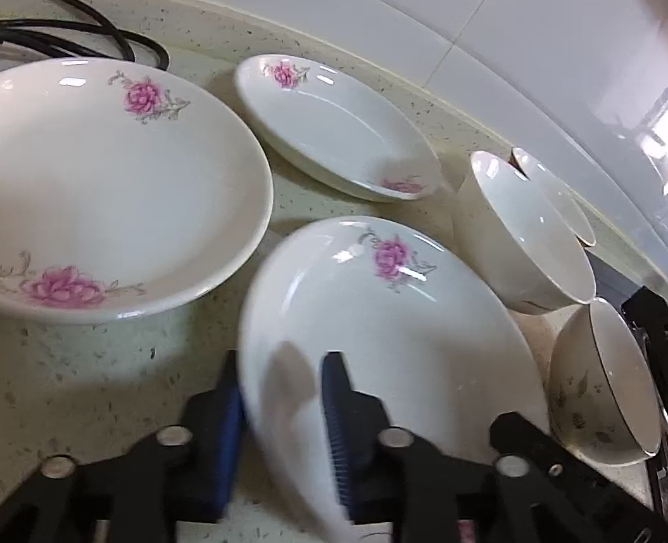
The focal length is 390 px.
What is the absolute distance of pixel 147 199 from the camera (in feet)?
0.487

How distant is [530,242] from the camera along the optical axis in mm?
248

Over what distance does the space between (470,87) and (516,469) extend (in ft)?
1.128

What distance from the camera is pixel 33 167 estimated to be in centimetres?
12.5

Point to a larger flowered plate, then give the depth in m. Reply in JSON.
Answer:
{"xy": [87, 198], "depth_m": 0.132}

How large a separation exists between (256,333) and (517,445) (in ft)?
0.374

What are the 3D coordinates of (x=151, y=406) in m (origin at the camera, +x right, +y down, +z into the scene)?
(-0.054, 0.042, 0.104)

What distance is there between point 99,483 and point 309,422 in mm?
68

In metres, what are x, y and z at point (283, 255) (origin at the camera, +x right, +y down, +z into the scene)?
(-0.017, -0.006, 0.134)

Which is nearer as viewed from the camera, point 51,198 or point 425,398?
point 51,198

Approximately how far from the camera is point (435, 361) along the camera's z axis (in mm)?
167

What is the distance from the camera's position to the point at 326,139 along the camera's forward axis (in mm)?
249

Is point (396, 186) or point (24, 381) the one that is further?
point (396, 186)

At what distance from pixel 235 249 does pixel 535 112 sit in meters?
0.370

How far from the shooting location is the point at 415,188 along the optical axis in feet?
0.762

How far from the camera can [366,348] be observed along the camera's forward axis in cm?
15.5

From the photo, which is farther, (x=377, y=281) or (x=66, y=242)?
(x=377, y=281)

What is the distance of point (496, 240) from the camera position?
0.580 feet

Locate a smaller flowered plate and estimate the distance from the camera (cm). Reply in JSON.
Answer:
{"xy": [334, 128], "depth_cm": 26.6}
